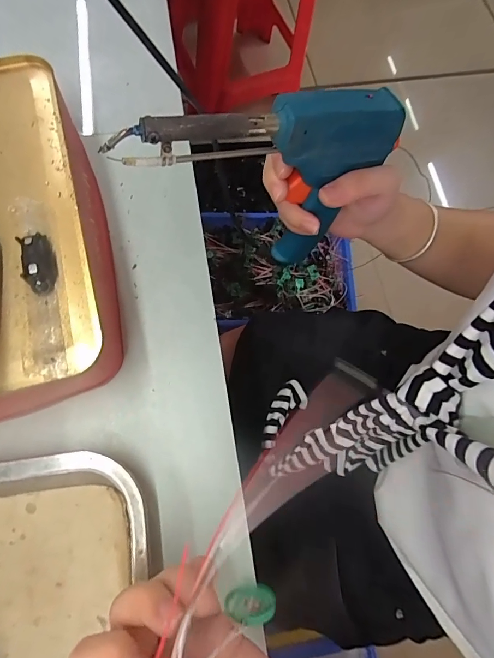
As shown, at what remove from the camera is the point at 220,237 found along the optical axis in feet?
2.627

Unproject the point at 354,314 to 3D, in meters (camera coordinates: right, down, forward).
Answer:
(0.134, -0.024, 0.513)

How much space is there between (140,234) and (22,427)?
16.5 centimetres

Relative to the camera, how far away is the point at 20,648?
22.6cm

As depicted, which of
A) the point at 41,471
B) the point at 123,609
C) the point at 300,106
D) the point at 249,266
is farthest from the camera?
the point at 249,266

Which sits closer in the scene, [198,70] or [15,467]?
[15,467]

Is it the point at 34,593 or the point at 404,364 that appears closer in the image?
the point at 34,593

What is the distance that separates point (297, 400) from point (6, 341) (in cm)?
29.6

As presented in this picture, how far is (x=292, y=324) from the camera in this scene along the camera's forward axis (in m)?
0.491

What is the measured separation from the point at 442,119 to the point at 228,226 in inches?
55.49

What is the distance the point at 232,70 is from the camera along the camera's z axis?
3.965 ft

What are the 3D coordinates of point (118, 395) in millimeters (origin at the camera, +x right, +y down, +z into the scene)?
(-93, 45, 269)

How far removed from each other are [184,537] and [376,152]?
0.905 feet

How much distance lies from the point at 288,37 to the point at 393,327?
1.191 metres

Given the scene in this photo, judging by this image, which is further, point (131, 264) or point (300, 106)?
point (131, 264)

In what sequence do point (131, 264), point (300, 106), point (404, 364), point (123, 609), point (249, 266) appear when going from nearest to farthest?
point (123, 609), point (300, 106), point (131, 264), point (404, 364), point (249, 266)

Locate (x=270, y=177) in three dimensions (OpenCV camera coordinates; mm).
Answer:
(14, -108, 260)

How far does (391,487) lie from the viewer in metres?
0.359

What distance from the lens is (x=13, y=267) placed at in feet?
0.705

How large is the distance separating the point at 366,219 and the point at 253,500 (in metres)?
0.285

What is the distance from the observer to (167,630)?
16.6 cm

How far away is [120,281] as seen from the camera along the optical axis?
0.286 meters

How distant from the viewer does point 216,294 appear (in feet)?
2.622
